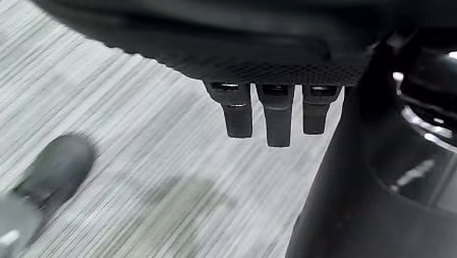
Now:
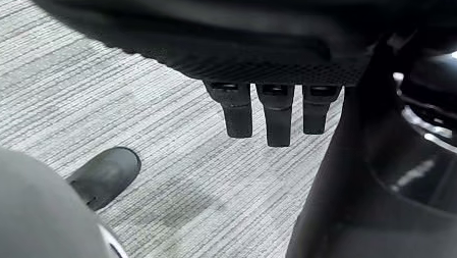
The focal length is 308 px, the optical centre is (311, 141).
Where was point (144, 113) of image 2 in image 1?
[86, 92]
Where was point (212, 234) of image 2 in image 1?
[194, 201]
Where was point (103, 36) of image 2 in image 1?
on the gripper
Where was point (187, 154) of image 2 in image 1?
[147, 127]
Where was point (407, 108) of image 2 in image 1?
on the gripper
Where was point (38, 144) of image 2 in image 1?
out of view
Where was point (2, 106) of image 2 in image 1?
out of view
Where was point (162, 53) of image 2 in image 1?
on the gripper
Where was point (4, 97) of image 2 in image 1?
out of view
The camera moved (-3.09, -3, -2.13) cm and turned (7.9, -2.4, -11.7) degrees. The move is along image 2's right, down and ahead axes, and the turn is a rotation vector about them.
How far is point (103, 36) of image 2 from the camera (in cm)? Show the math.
In image 1: it moves with the camera, so can't triangulate
Depth by eye ≈ 6.0 cm
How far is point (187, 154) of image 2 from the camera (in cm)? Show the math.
In image 1: (147, 127)
Lens distortion: small
With the camera's turn undone = (147, 127) rotated by (-7.9, 2.4, 11.7) degrees = (166, 138)
Shift in x = 166 - 187 = -21 px
Pixels from centre = 166 - 311 = -145 px
Depth = (focal length × move right - pixels from centre × move ahead) / shift = (308 × (-3.09) - (-145) × (-2.13)) / (-21) = (-951.72 - 308.85) / (-21) = -1260.57 / (-21) = 60.0 cm
